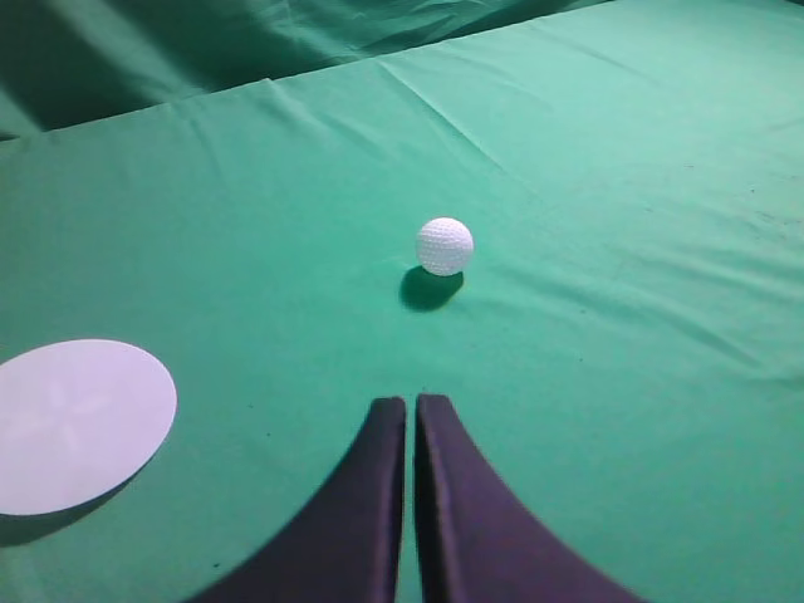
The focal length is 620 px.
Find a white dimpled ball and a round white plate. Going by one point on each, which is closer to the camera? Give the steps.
White dimpled ball: at (445, 245), depth ≈ 41.0 cm
Round white plate: at (88, 405), depth ≈ 35.7 cm
Comparison: 35.7 < 41.0
Answer: round white plate
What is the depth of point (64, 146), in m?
0.618
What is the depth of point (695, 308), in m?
0.401
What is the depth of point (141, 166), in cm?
57.9
